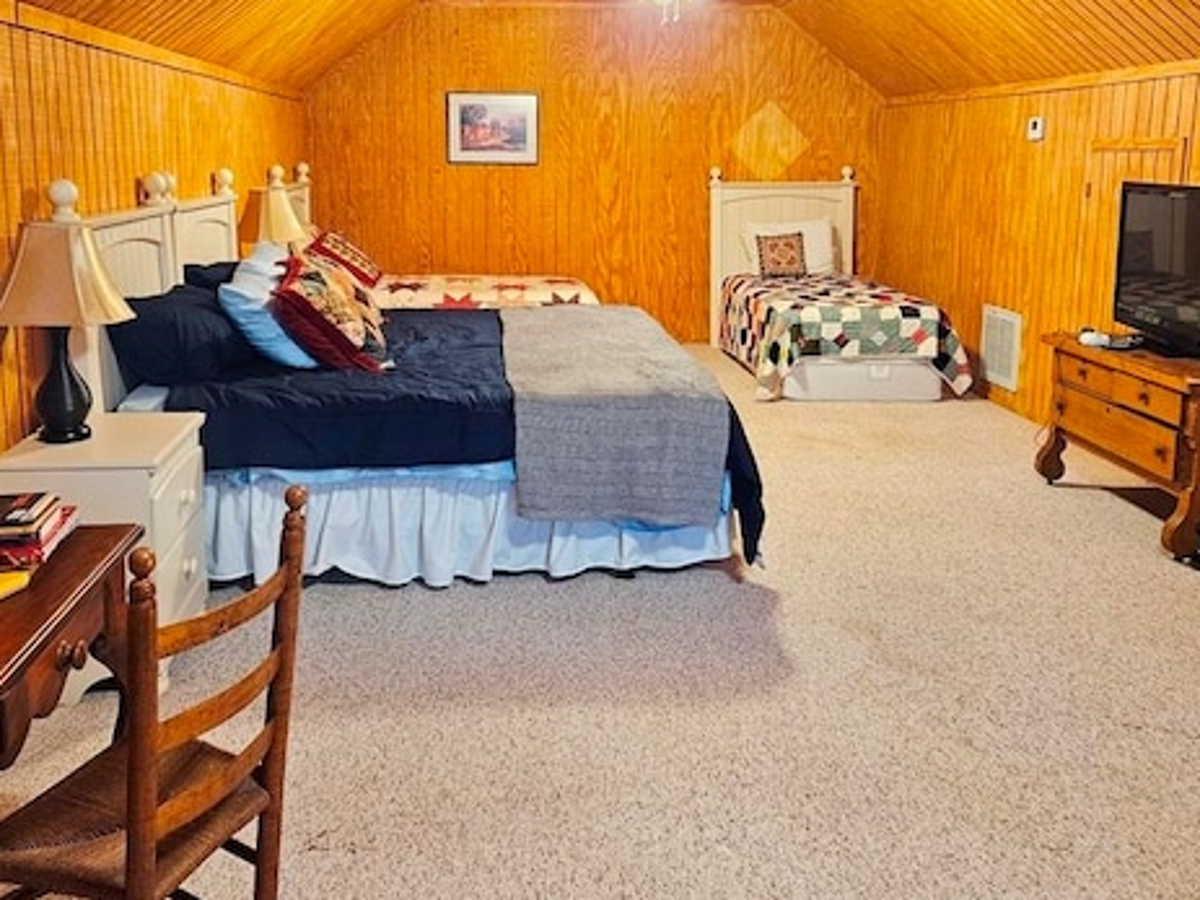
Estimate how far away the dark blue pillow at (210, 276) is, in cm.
427.1
